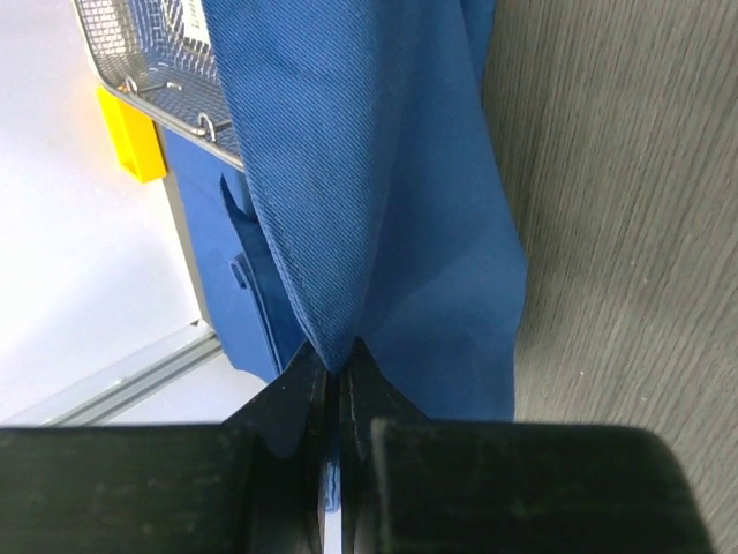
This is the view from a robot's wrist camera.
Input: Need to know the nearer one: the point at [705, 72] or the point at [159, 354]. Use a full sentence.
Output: Looking at the point at [705, 72] and the point at [159, 354], what sits nearer the lens is the point at [705, 72].
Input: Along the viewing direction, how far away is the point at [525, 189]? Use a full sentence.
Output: Along the camera's viewing axis, the point at [525, 189] is 239mm out.
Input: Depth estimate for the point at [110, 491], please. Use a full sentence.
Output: The camera is separated from the point at [110, 491] by 30mm.
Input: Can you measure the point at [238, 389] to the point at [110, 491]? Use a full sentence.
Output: distance from the point at [238, 389] to the point at [110, 491] is roughly 723mm
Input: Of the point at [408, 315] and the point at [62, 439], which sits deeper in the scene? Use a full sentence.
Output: Comparing the point at [62, 439] and the point at [408, 315], the more distant object is the point at [408, 315].
